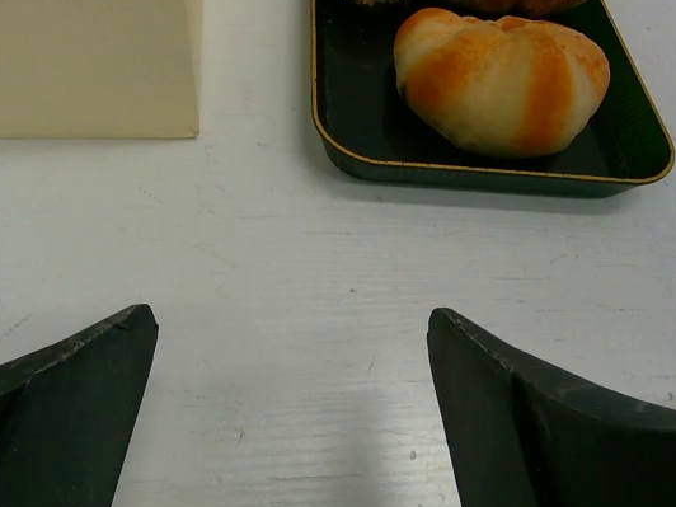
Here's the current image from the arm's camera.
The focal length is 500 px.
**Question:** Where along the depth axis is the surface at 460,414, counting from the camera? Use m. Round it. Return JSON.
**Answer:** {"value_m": 0.12}

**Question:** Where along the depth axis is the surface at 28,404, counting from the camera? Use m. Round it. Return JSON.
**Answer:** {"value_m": 0.08}

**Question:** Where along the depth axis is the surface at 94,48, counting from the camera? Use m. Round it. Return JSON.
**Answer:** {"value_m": 0.19}

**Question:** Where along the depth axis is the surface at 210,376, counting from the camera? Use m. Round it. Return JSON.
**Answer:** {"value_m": 0.19}

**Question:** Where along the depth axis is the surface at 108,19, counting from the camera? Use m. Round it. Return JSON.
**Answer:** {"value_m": 0.18}

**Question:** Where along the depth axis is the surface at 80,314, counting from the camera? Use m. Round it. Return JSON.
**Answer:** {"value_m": 0.19}

